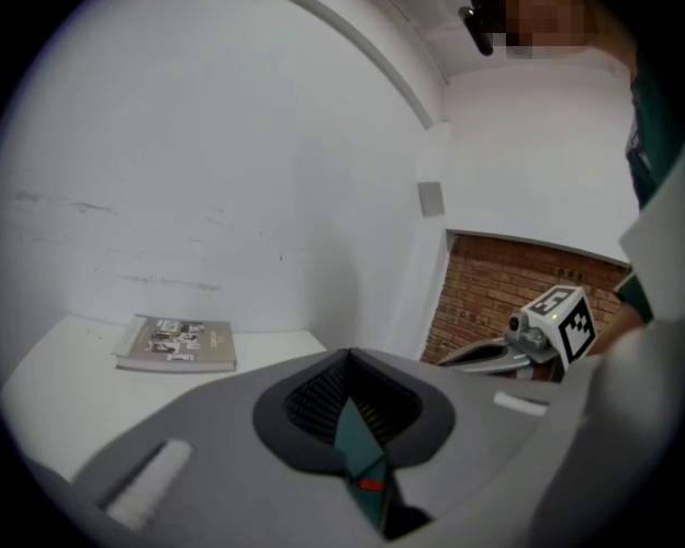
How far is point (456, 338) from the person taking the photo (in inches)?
35.62

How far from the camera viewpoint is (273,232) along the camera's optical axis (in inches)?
17.64

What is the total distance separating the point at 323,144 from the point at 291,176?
17.1 cm

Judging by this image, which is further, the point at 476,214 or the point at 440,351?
the point at 440,351

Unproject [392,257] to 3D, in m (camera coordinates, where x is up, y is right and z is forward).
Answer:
(0.086, 0.261, 0.843)

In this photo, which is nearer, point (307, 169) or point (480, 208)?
point (307, 169)

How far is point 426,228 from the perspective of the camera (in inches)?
37.50

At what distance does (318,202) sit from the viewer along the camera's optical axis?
1.685 ft

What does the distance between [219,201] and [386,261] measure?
2.395 feet

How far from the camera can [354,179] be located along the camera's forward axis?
0.579 m

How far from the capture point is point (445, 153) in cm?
75.5

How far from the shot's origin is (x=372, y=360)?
9.3 cm

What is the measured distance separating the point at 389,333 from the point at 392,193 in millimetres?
823

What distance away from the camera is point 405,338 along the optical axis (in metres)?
0.962

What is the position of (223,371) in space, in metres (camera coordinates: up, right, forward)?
(-0.210, -0.254, 0.279)

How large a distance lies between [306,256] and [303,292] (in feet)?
0.411

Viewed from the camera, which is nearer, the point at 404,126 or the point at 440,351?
the point at 404,126

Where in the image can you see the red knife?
[369, 487]
